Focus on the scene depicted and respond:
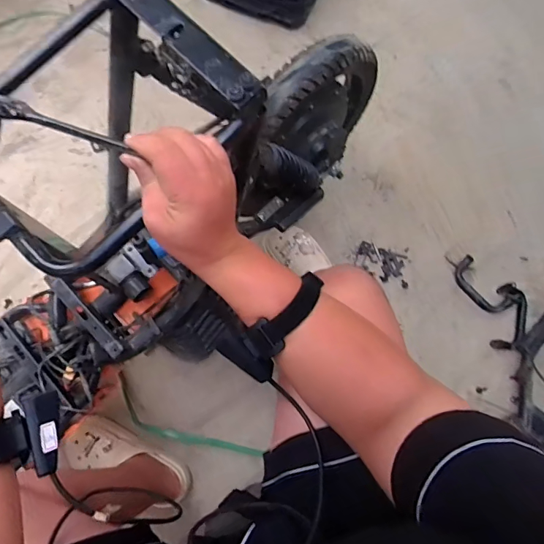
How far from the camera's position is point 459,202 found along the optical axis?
3.471 feet

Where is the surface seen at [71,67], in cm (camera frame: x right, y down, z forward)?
(-52.2, -53.1, 112.6)

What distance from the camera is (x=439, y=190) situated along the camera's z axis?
105.2 centimetres

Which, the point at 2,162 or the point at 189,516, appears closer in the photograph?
the point at 189,516

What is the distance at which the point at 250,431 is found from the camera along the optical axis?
968mm

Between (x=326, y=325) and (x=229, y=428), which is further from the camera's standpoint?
(x=229, y=428)

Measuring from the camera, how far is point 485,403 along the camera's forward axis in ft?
3.142

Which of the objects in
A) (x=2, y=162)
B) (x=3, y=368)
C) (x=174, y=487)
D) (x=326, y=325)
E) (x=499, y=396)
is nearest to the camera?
(x=326, y=325)

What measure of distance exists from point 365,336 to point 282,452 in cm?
24.3

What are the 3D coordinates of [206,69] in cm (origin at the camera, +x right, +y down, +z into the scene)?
(-6.1, -18.9, 40.4)

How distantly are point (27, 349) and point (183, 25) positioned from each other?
0.571m

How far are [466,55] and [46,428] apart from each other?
1.294 m

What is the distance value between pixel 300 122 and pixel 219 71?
0.352m

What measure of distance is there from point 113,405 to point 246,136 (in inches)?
28.65

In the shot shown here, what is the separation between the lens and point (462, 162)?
1.112 metres

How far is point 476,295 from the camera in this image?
100.9 cm

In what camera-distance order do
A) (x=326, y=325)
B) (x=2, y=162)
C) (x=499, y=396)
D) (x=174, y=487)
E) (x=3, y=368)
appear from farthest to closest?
1. (x=2, y=162)
2. (x=499, y=396)
3. (x=174, y=487)
4. (x=3, y=368)
5. (x=326, y=325)

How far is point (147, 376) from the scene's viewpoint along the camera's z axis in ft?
3.260

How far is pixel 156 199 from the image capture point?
367 mm

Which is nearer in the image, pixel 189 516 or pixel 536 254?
pixel 189 516

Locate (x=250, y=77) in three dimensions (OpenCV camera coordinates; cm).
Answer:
(-1.9, -17.5, 39.0)

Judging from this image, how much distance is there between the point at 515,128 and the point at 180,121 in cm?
87.9

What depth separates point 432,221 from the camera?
3.418 ft
